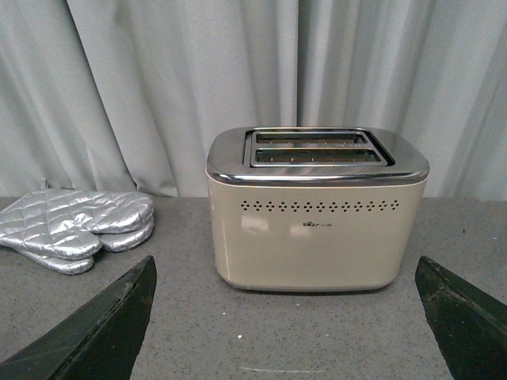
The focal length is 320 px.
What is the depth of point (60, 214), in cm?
52.4
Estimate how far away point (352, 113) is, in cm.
57.4
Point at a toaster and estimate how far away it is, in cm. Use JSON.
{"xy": [314, 206], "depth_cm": 33.7}
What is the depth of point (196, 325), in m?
0.382
